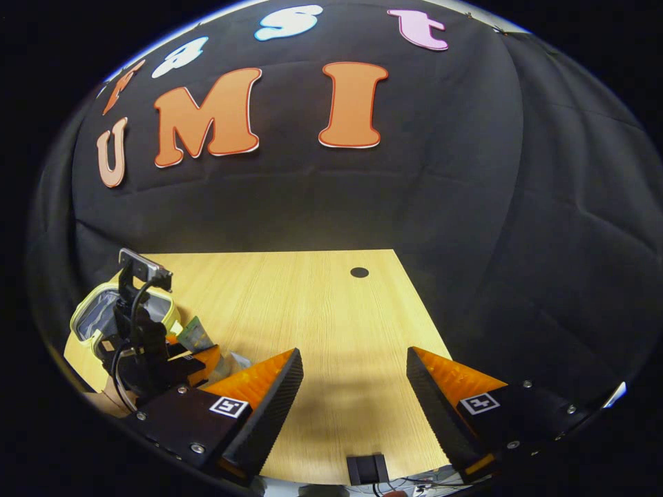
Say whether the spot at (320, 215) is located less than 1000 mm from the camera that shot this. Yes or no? yes
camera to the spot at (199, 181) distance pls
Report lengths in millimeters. 583 mm
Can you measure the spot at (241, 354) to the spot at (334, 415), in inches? 9.0 in
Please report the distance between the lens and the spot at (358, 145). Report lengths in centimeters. 56.2 cm
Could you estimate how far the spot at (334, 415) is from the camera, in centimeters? 25.9 cm
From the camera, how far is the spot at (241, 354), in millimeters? 377 mm
